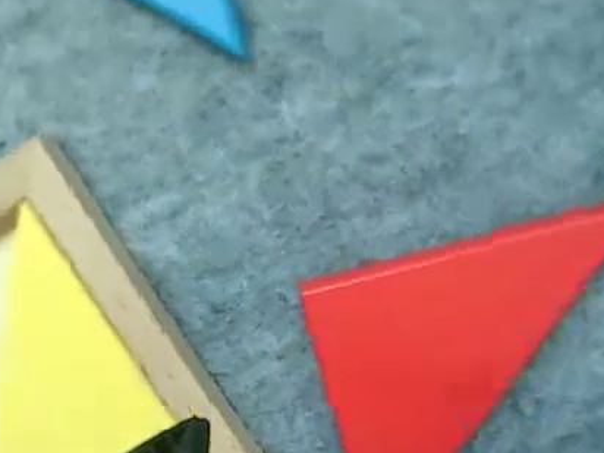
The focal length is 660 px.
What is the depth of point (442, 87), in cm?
13.1
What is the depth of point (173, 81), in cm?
13.8
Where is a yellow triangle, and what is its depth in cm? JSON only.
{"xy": [76, 403], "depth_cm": 15.1}
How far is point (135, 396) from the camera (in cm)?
14.9
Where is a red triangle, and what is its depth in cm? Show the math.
Position in the image: (425, 334)
Opposite edges: (367, 266), (513, 377)
Size in the image = √((513 - 367)² + (377 - 266)²) = 183 px
Actual size ≈ 3.7 cm
Depth = focal length × actual size / size in the image = 660 × 3.7 / 183 = 13.3 cm
